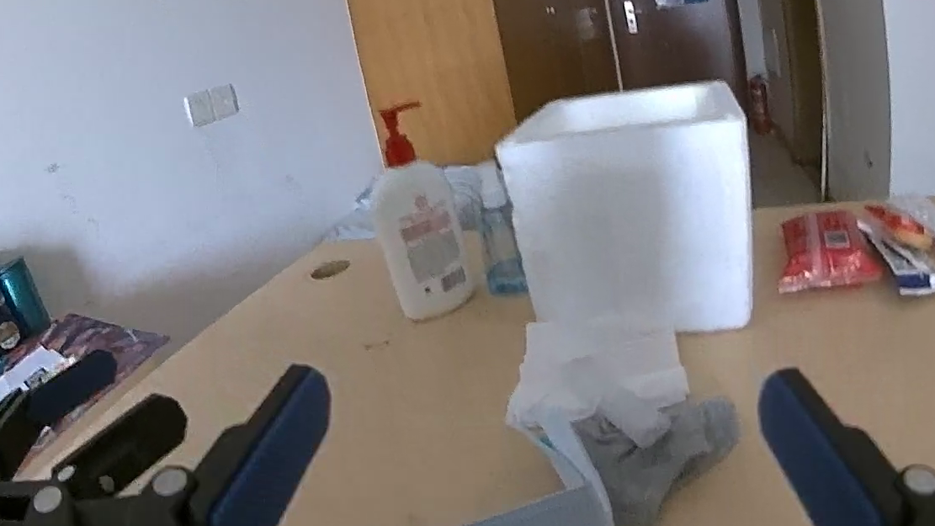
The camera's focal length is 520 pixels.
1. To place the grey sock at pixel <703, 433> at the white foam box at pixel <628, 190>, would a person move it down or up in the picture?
up
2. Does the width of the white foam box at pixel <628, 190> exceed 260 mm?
No.
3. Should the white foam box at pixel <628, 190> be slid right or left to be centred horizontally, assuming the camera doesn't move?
left
